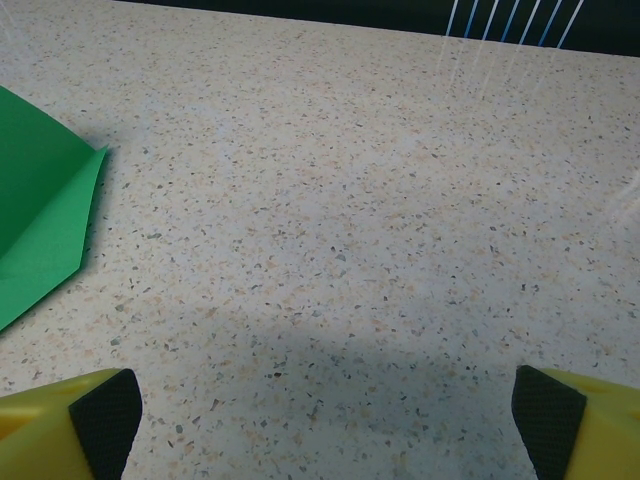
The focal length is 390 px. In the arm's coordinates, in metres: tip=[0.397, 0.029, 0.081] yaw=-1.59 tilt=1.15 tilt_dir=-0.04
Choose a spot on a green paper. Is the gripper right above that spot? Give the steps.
Green paper: pixel (50, 169)
Where the gripper would land: (317, 455)
Gap right in the image ≈ -0.152 m
Gap up in the image ≈ 0.139 m
Image right, in the arm's axes = (cos(yaw), sin(yaw)) = (cos(-1.59), sin(-1.59)) = (-0.019, -1.000)
Image up, in the arm's axes = (-sin(yaw), cos(yaw)) = (1.000, -0.019)
Move = gap right · image right + gap up · image up = -0.152 · (-0.019, -1.000) + 0.139 · (1.000, -0.019) = (0.142, 0.149) m
New position = tip + move = (0.397, 0.029) + (0.142, 0.149) = (0.539, 0.178) m
Length of the move = √(0.142² + 0.149²) = 0.206 m
Lined up (within 0.02 m)? 0.206 ≥ 0.02, so no
